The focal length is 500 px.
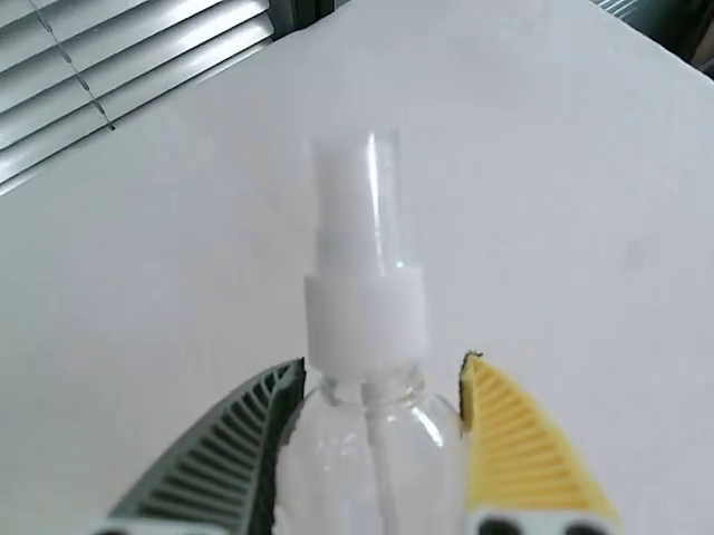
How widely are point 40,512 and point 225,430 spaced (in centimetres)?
23.3

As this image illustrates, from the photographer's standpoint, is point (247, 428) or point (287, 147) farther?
point (287, 147)

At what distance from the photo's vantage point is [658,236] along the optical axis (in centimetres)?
31.6

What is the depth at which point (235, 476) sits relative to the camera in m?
0.086

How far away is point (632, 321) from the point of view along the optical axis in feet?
0.960

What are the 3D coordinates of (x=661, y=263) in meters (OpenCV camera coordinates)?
(0.184, -0.003, 0.308)

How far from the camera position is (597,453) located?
0.870ft

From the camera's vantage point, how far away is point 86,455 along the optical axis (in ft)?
0.882

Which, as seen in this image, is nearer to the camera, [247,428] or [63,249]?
[247,428]

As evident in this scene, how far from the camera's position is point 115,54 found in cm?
36.9

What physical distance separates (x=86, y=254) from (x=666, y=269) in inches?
14.04

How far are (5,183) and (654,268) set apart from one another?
1.407 ft

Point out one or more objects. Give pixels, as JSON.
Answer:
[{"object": "capped bottle", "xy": [375, 457]}]

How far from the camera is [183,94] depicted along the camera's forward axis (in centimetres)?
37.2

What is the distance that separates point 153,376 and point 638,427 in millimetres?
266

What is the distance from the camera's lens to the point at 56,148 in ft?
1.164

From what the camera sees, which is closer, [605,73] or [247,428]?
[247,428]

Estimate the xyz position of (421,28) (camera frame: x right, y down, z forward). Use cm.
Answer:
(5.0, -19.1, 40.0)
